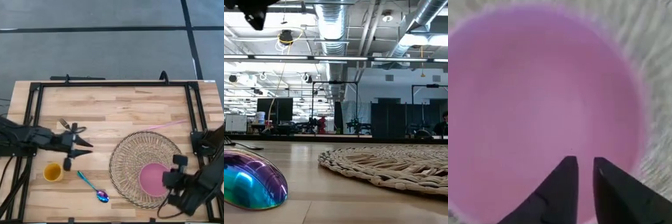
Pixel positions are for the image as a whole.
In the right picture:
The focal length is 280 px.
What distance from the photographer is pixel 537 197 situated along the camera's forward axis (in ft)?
0.234

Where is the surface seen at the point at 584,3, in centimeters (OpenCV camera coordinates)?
(2.3, -10.3, 27.1)

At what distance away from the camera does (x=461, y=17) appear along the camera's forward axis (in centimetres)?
24.5

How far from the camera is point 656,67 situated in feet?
0.915

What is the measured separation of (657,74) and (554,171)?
8.63 inches

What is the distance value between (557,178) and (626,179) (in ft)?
0.067

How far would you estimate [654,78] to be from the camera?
0.277 m

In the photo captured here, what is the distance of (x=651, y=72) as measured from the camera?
27.7 centimetres

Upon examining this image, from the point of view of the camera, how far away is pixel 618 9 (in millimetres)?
278

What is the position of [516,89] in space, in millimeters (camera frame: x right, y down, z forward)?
(-31, -16, 207)

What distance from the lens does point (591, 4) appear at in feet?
0.894

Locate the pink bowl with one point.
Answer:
(528,109)

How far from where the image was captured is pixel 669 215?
0.062 m
